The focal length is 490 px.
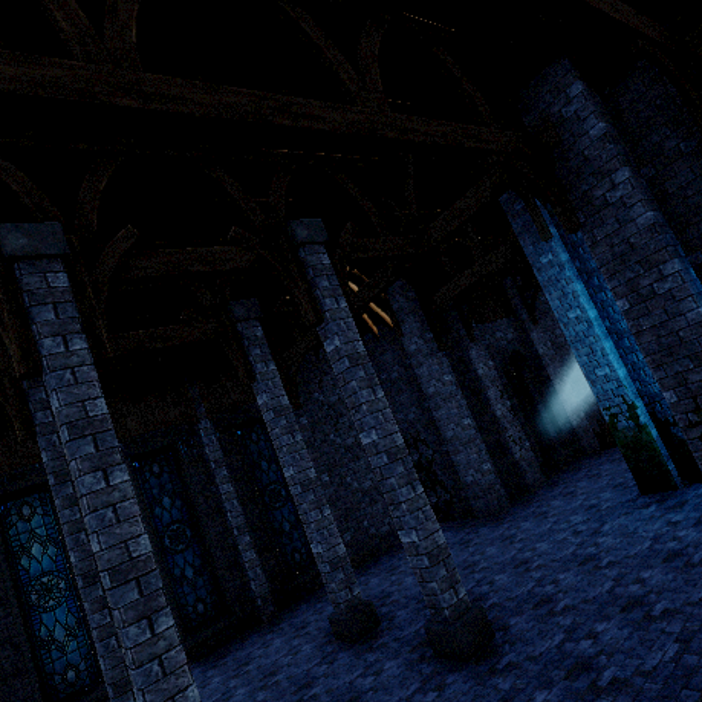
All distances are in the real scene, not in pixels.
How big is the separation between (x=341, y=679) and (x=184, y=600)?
644cm

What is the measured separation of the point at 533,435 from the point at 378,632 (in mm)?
10058

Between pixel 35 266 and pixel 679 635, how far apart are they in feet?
28.4

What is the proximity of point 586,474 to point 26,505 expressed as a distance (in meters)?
15.5

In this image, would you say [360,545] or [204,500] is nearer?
[204,500]

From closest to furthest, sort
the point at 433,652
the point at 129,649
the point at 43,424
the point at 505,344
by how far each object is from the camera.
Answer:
the point at 129,649
the point at 433,652
the point at 43,424
the point at 505,344

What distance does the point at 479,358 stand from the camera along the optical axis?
54.6ft

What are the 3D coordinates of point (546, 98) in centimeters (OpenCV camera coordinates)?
(315, -404, 791)

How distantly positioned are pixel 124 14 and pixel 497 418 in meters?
14.4

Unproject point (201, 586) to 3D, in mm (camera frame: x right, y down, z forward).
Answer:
(-3985, 6312, 12976)

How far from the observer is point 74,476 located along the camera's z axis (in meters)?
5.40

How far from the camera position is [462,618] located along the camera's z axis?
7036mm

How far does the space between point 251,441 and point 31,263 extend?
10.2 m

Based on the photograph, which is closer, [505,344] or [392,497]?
[392,497]

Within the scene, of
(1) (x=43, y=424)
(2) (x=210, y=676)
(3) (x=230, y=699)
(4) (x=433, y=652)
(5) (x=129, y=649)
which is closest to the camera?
(5) (x=129, y=649)

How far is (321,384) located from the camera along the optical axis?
1687 cm

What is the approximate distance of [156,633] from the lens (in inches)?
200

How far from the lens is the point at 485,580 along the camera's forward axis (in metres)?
9.67

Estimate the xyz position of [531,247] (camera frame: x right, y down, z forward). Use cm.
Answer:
(445, -253, 1200)

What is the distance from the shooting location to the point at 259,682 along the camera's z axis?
915 cm

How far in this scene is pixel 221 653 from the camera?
1196 centimetres

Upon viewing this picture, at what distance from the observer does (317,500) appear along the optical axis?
392 inches

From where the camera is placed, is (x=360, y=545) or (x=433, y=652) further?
(x=360, y=545)
